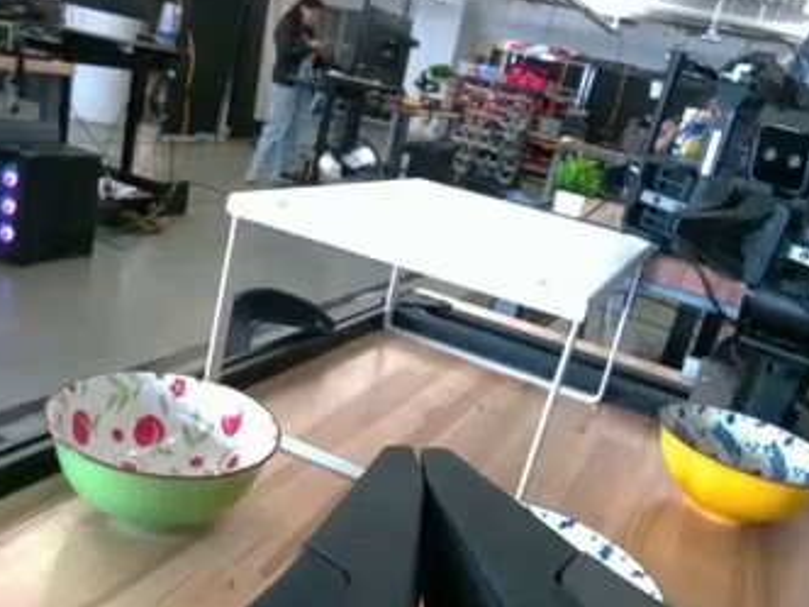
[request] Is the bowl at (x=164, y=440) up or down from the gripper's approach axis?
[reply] down
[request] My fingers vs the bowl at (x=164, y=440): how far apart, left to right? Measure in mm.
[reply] left by 122 mm
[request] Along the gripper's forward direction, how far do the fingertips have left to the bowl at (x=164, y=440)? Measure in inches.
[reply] 12.4 in
